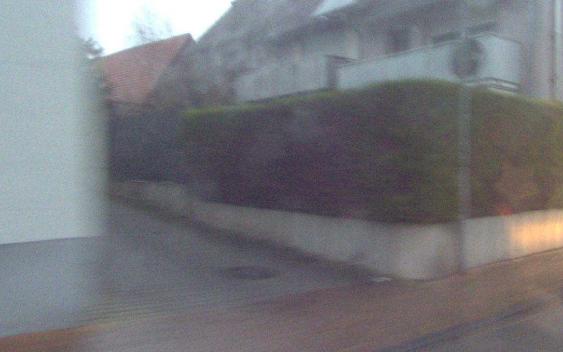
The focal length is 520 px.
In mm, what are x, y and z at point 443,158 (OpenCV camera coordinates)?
(2320, -241, 7331)

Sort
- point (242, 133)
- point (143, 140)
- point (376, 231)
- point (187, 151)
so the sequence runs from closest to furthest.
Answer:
point (376, 231)
point (242, 133)
point (187, 151)
point (143, 140)

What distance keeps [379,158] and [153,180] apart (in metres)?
8.34

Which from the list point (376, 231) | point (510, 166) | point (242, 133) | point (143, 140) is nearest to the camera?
point (376, 231)

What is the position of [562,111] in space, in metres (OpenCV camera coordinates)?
(5.36, -1.18, 9.73)

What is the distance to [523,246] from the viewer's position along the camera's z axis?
9143 millimetres

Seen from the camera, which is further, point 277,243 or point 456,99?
point 277,243

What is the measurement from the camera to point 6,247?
4505mm

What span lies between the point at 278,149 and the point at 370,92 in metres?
2.40

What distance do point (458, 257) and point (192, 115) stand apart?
678 cm

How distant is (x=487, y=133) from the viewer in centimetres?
795

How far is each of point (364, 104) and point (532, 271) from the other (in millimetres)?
3573

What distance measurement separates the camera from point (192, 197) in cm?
1247

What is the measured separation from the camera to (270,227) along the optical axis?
10.1 metres

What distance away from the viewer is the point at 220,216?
11.4 meters

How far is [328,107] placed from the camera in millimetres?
8375

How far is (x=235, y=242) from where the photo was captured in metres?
9.56

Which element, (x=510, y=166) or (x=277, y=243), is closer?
(x=510, y=166)

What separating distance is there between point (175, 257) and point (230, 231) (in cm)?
262

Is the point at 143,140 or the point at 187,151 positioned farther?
the point at 143,140

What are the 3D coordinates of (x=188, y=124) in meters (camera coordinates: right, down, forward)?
(-2.17, -1.13, 11.98)

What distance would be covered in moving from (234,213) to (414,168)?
477 cm

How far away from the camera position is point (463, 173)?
7.63 meters
